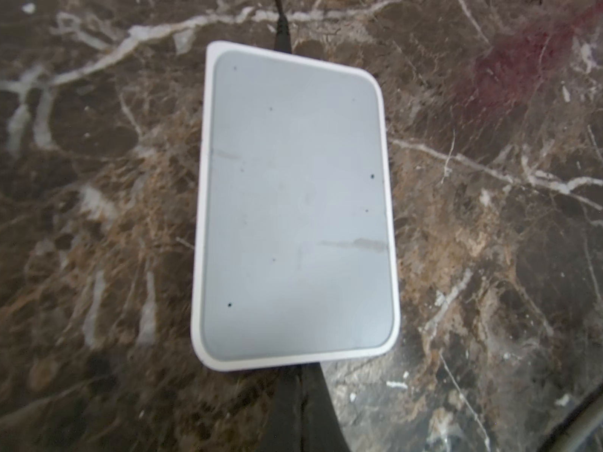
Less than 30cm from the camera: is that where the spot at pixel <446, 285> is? Yes
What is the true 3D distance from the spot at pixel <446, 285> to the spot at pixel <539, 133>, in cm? 12.1cm
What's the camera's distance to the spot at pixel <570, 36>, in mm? 189mm
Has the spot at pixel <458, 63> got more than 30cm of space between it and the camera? No
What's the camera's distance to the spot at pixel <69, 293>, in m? 0.085m
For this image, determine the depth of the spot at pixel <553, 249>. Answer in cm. 14.8cm
